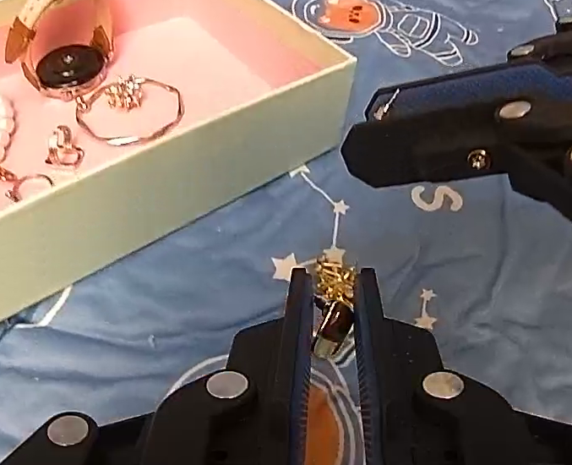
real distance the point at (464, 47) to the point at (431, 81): 19cm
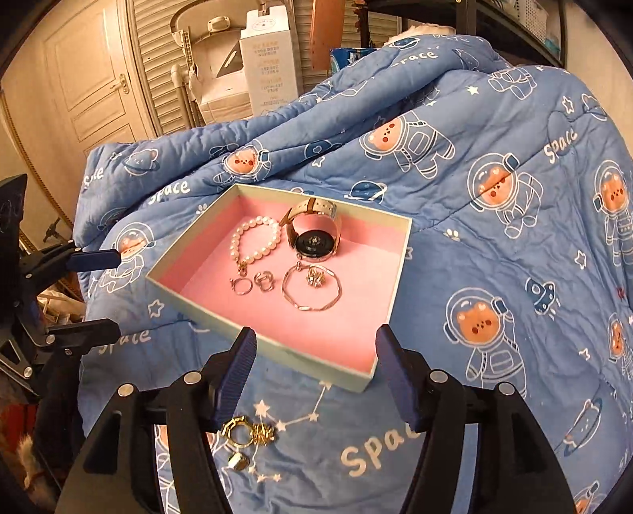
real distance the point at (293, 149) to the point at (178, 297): 23cm
